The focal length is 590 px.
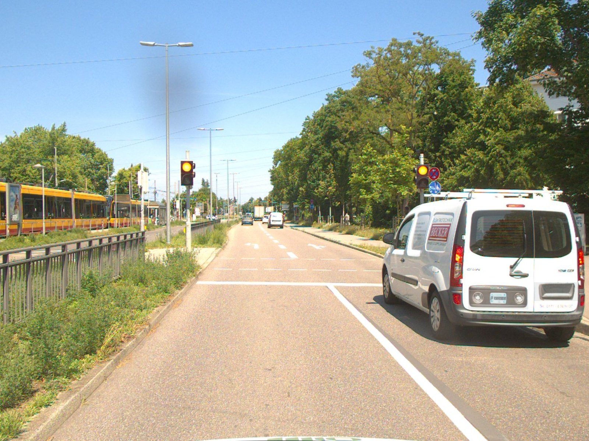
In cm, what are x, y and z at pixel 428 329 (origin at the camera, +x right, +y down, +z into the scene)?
(187, 145, 832)

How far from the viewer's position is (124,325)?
6902mm

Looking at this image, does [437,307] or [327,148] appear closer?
[437,307]

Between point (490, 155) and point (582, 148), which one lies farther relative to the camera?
point (490, 155)

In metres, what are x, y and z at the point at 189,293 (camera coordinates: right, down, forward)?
(-2.02, 1.35, 11.47)

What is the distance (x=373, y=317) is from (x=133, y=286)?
172 inches

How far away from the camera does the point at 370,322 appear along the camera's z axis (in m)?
8.59

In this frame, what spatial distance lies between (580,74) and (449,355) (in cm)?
1661

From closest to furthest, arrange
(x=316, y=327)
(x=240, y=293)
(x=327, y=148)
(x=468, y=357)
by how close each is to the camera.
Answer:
1. (x=468, y=357)
2. (x=316, y=327)
3. (x=240, y=293)
4. (x=327, y=148)

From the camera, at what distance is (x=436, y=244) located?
797 cm

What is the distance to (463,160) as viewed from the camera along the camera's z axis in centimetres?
4335

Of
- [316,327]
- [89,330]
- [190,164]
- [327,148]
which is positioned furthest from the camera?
[327,148]

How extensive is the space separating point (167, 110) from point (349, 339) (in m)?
20.7

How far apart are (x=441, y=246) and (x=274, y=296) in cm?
429

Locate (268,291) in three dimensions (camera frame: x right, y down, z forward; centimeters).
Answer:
(-51, 136, 1195)

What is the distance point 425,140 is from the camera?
4988 cm

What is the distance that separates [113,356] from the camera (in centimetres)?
595

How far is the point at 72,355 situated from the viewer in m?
5.13

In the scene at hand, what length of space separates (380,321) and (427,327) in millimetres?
734

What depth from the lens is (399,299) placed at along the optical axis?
1053 cm

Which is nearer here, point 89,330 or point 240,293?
point 89,330

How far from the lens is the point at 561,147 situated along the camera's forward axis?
77.2 ft

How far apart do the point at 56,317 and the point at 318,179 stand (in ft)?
213
